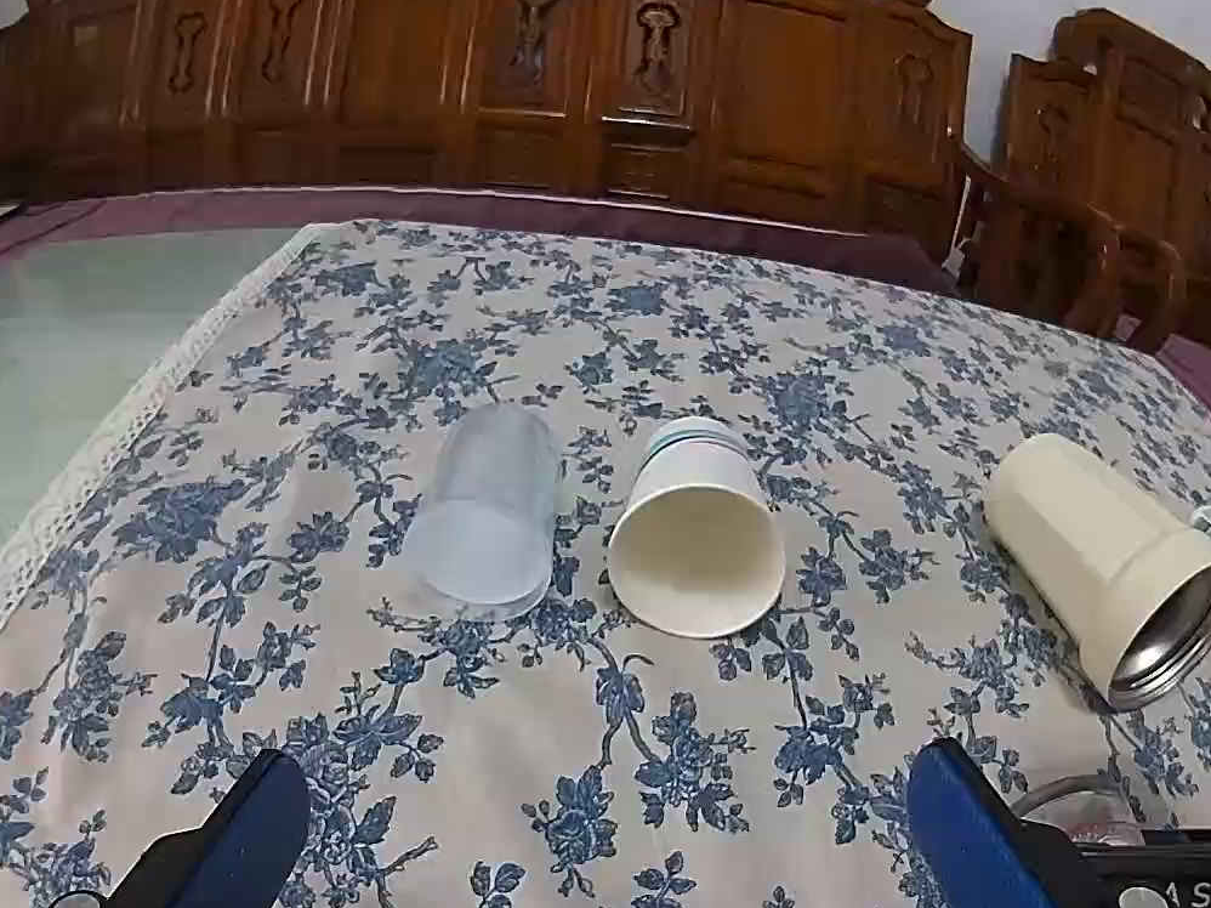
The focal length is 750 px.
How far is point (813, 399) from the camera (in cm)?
47.8
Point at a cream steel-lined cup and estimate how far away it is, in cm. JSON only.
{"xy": [1115, 561], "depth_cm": 27.3}
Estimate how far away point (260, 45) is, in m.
1.074
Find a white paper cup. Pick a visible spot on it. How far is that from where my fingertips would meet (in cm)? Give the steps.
Where the fingertips would meet: at (609, 736), depth ≈ 13.1 cm
White paper cup: at (695, 526), depth ≈ 28.2 cm
Ahead = object depth - fingertip depth = 28.2 - 13.1 = 15.1 cm
Right of the fingertips ≈ 3.3 cm
Down from the fingertips ≈ -4.1 cm
Straight-line distance = sqrt(ahead^2 + right^2 + down^2) = sqrt(15.1^2 + 3.3^2 + (-4.1)^2) = 16.0 cm
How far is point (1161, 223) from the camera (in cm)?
117.5
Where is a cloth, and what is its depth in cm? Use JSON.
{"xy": [612, 809], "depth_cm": 24.0}
